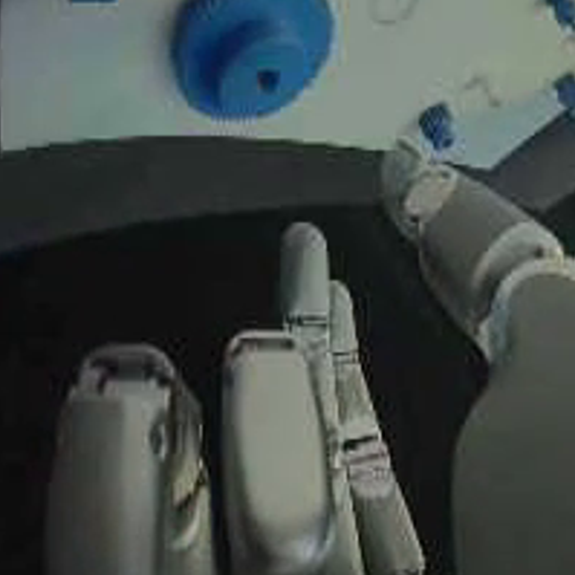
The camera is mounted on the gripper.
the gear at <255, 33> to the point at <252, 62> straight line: 0.008 meters
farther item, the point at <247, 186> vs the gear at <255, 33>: the point at <247, 186>
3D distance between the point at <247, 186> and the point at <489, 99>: 0.176 meters
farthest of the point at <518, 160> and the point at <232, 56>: the point at <518, 160>
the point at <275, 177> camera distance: 0.254 meters
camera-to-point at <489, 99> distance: 0.248 meters
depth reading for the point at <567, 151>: 0.404 meters
